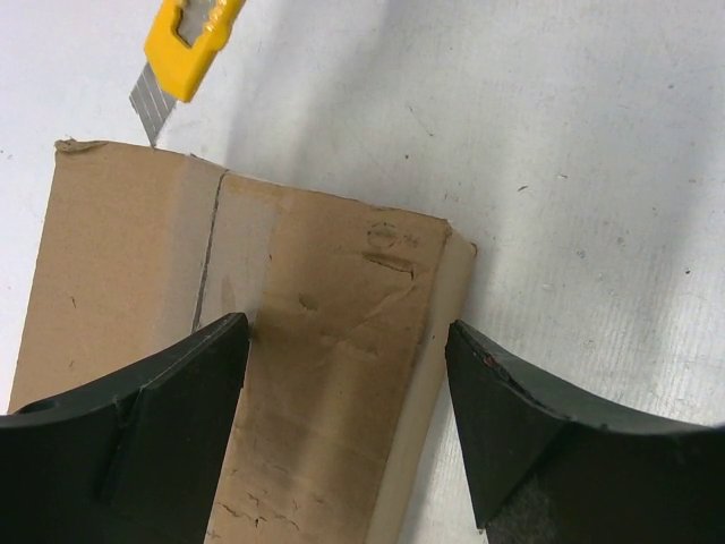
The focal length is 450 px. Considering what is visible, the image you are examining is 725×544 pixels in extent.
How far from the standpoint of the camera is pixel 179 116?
283 millimetres

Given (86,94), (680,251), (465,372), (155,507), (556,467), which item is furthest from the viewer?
(86,94)

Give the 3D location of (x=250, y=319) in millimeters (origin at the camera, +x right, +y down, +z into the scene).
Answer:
(-36, 14, 149)

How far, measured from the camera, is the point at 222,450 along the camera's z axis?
0.407 ft

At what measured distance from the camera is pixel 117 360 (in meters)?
0.166

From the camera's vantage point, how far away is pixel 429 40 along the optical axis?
0.760 ft

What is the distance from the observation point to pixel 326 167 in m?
0.250

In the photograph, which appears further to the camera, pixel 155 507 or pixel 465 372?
pixel 465 372

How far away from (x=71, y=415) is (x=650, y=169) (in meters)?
0.230

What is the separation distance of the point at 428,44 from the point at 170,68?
14.4 centimetres

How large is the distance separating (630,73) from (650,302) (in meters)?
0.105

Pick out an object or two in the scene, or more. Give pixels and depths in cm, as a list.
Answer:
- utility knife [181, 51]: 13.9 cm
- express box [329, 306]: 14.0 cm

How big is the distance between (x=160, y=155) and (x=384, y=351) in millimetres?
107

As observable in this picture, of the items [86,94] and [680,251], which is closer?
[680,251]

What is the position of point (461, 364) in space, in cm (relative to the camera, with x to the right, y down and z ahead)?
(2.9, 2.4, 12.5)

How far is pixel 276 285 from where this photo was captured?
14.6 centimetres

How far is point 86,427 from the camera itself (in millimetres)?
64

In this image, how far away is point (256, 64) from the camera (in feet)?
0.870
